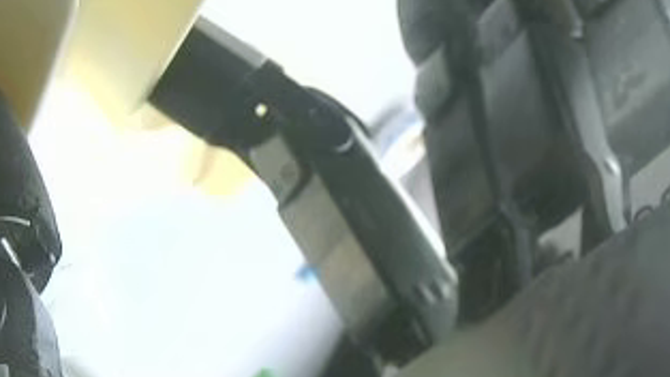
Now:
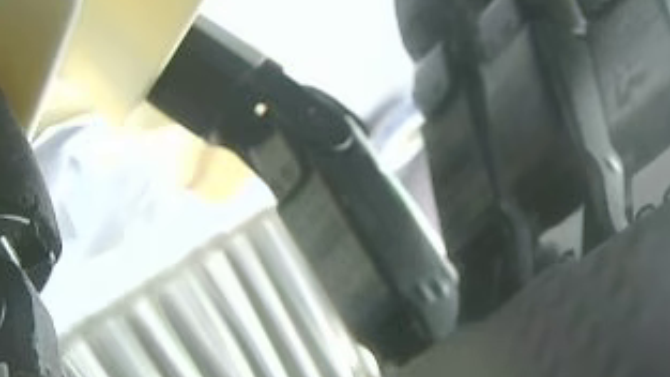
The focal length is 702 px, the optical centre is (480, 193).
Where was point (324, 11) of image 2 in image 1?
[317, 27]
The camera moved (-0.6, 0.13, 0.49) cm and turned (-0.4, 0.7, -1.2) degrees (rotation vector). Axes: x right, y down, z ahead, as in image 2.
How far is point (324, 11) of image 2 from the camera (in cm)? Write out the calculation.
In image 1: (317, 27)
Lens distortion: small
With the camera's turn undone = (317, 27) rotated by (0.4, -0.7, 1.2) degrees = (311, 18)
Parallax in x = 311 − 324 = -13 px
Pixels from centre = 311 − 480 = -169 px
Depth = (focal length × move right − pixels from centre × move ahead) / parallax = (702 × (-0.6) − (-169) × 0.49) / (-13) = (-421.2 − (-82.81)) / (-13) = -338.39 / (-13) = 26.0 cm
